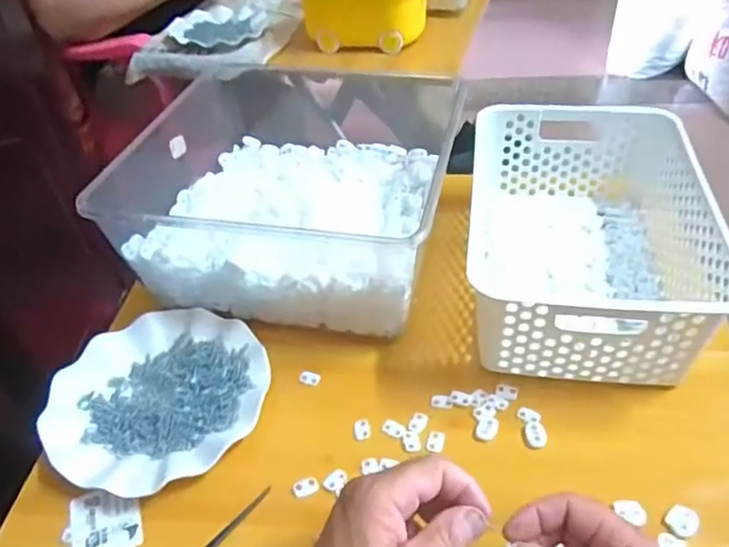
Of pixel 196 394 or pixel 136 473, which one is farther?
pixel 196 394

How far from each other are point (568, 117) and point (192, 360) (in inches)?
18.24

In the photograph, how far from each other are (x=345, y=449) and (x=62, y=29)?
1098mm

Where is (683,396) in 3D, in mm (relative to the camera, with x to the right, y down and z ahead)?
(272, 105, 496)

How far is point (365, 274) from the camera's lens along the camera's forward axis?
1.657 feet

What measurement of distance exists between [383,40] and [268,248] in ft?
2.107

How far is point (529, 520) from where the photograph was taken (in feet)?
1.127

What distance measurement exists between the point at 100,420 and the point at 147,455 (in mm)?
59

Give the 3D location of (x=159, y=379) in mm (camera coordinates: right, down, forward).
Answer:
(-182, 95, 537)

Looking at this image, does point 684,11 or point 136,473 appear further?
point 684,11

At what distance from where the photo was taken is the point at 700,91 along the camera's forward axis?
6.198 ft

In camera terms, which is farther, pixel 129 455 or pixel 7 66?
pixel 7 66

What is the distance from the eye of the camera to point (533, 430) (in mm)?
474

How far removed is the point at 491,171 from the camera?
2.277ft

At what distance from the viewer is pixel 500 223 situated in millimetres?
680

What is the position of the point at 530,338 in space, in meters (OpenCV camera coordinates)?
(0.133, 0.052, 0.473)

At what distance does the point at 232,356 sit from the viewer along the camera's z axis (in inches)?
21.21

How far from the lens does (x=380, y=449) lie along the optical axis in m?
0.477

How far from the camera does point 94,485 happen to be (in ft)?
1.479

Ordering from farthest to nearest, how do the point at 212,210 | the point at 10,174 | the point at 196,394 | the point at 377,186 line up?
the point at 10,174
the point at 377,186
the point at 212,210
the point at 196,394

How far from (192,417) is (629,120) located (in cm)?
52.8

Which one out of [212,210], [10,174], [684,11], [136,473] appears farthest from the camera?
[684,11]

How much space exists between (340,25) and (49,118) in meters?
0.497
